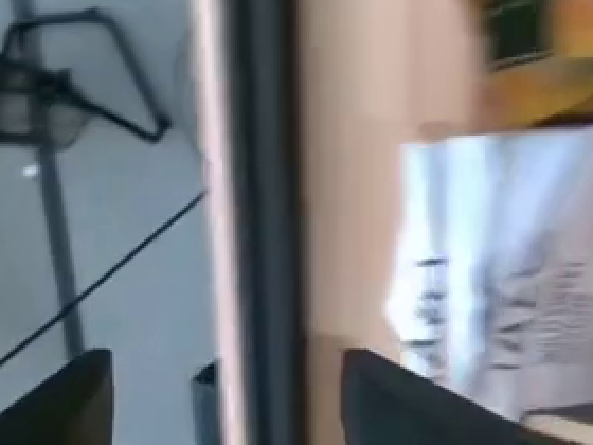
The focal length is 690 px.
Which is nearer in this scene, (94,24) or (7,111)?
(7,111)

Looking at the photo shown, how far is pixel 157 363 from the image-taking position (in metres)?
1.468

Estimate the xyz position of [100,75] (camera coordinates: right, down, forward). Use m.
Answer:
(-0.385, -0.289, 1.316)

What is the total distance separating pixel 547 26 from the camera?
0.134 metres

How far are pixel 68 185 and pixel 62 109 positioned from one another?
0.345m

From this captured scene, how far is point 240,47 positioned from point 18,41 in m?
1.346

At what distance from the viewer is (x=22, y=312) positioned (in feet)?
5.358

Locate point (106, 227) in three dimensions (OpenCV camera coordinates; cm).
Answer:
(-40.4, 1.0, 141.7)

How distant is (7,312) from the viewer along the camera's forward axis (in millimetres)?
1661

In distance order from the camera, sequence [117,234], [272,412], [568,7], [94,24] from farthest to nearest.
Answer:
1. [117,234]
2. [94,24]
3. [272,412]
4. [568,7]

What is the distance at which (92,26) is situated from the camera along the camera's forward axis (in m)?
1.295

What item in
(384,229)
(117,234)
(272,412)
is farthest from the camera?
(117,234)

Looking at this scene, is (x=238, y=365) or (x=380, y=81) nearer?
(x=380, y=81)

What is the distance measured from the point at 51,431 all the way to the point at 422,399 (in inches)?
1.77

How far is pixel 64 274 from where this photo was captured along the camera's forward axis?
151.7 cm

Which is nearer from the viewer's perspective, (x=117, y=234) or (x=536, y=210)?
(x=536, y=210)

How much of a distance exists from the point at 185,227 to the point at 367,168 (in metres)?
1.122

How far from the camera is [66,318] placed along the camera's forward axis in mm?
1566

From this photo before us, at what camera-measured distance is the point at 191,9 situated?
3.890 feet

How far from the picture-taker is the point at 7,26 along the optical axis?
139.1 cm

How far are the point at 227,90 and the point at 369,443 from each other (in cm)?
15.3

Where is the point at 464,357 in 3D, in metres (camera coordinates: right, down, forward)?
(0.035, 0.029, 0.153)

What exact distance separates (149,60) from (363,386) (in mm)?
1235
